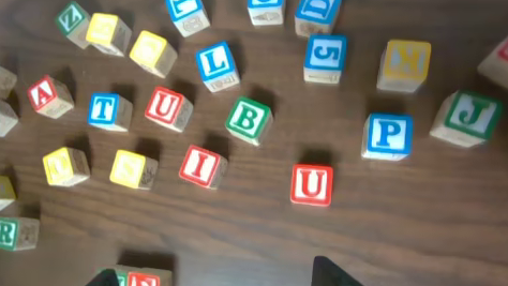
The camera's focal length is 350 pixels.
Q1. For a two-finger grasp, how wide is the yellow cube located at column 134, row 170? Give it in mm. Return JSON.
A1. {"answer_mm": 39}

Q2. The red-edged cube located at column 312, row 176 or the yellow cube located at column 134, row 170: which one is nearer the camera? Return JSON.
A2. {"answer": "red-edged cube"}

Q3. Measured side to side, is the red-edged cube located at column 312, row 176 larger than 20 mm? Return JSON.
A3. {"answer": true}

